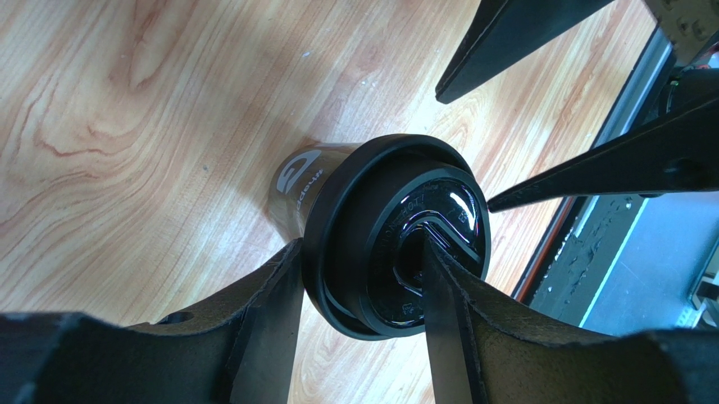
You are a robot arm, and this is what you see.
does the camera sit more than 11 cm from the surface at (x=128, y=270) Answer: yes
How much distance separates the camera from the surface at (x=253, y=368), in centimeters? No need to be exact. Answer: 8
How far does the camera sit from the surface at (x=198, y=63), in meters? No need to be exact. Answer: 0.18
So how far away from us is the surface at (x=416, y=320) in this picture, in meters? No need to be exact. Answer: 0.15
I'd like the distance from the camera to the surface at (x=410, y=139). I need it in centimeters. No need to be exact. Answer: 14
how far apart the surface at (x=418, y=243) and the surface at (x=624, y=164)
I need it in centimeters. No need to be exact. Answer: 7
